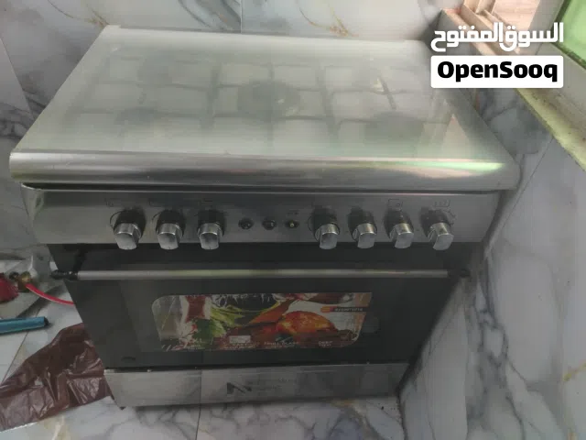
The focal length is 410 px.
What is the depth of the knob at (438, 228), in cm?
77.4
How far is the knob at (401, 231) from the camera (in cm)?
76.4
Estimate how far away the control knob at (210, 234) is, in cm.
72.6
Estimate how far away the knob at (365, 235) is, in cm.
75.5
